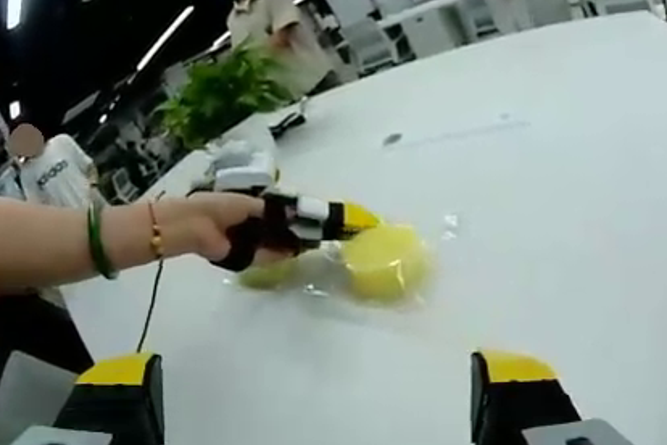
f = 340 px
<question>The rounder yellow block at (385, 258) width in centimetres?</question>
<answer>8</answer>
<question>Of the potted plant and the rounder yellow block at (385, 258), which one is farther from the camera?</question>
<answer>potted plant</answer>
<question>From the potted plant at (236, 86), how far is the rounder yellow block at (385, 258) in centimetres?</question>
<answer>68</answer>
